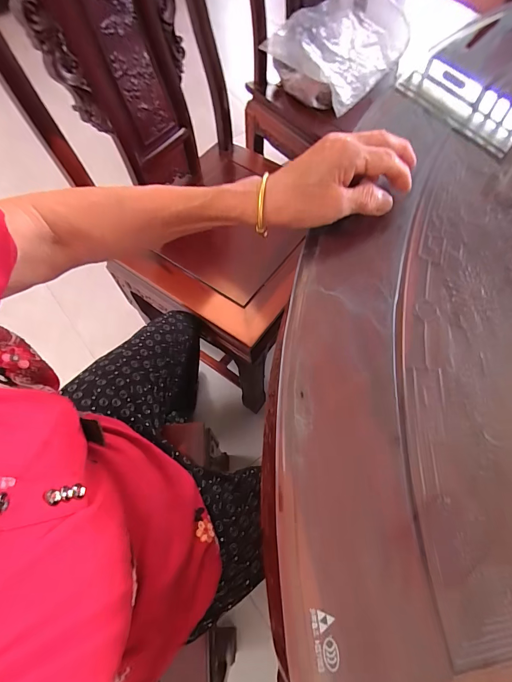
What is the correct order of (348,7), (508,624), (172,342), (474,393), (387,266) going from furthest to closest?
1. (348,7)
2. (172,342)
3. (387,266)
4. (474,393)
5. (508,624)

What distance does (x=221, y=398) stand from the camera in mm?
1094

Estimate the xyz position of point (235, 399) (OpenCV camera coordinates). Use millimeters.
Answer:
(-65, 196, 1088)

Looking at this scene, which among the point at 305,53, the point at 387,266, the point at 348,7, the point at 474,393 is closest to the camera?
the point at 474,393

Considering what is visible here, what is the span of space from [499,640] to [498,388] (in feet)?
0.54

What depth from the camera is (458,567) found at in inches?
8.11

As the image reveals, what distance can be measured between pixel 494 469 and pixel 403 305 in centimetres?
14.1

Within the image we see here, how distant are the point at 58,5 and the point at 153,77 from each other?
0.549 feet

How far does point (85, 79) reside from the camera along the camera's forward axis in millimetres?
583

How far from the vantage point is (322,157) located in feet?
0.91

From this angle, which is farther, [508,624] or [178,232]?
[178,232]

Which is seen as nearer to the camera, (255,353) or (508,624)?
(508,624)

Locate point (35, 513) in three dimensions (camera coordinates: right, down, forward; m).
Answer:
(-0.143, 0.113, 0.216)

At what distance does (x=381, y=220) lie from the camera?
334 millimetres

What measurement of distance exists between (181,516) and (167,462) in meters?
0.07

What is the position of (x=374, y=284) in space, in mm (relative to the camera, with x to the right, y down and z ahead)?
(103, -48, 293)

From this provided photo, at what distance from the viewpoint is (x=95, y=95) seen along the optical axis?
0.61 metres

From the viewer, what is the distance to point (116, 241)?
13.23 inches

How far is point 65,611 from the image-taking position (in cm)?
18.5

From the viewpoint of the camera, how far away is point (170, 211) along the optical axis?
1.019 ft

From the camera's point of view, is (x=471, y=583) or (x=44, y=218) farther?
(x=44, y=218)

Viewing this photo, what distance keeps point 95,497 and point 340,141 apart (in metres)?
0.34

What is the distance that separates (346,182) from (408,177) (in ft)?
0.21
